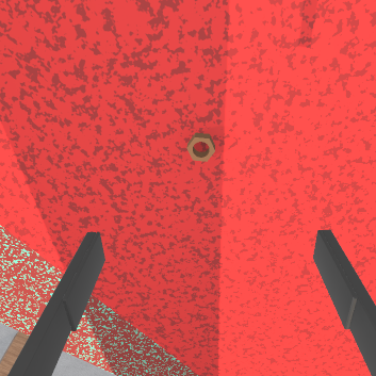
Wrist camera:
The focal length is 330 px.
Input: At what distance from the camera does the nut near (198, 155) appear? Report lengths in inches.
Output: 7 inches
